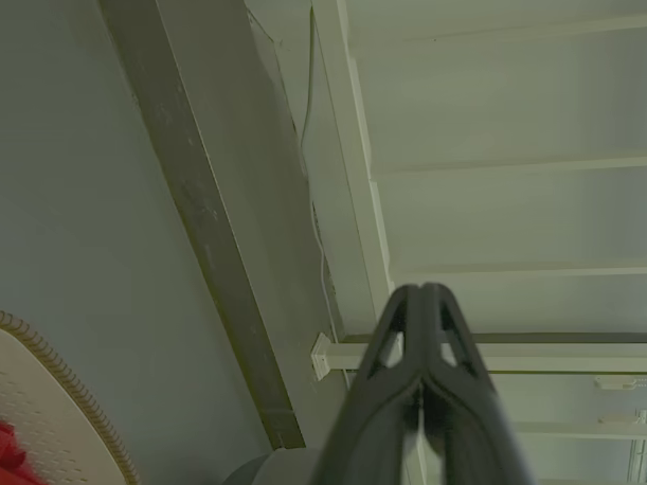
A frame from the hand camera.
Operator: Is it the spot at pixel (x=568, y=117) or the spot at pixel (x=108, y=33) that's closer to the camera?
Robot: spot at pixel (x=108, y=33)
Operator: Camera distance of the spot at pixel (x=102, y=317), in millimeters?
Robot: 638
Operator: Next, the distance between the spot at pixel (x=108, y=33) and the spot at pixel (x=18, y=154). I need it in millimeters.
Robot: 210
